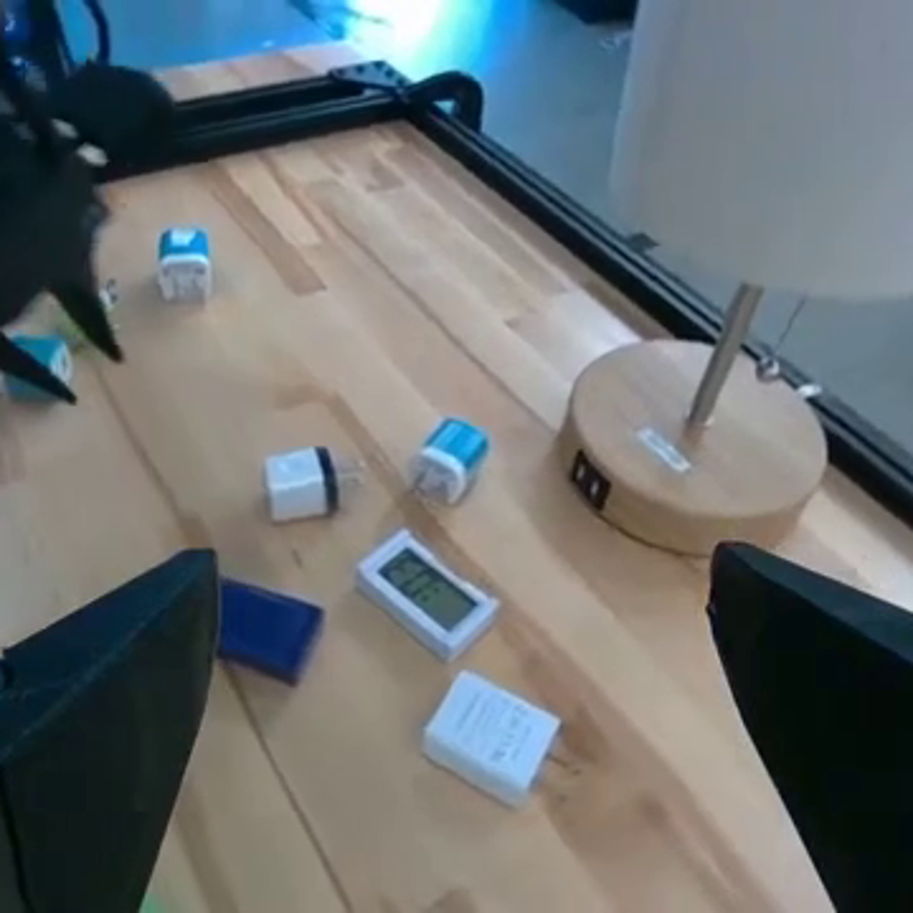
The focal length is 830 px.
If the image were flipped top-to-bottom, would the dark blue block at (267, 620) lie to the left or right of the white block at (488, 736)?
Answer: left
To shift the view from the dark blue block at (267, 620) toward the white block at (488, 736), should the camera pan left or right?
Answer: right
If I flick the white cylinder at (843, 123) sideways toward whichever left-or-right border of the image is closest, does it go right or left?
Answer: right
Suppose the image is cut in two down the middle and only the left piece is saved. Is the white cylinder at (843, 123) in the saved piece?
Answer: no
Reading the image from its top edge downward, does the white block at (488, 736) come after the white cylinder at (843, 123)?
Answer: yes
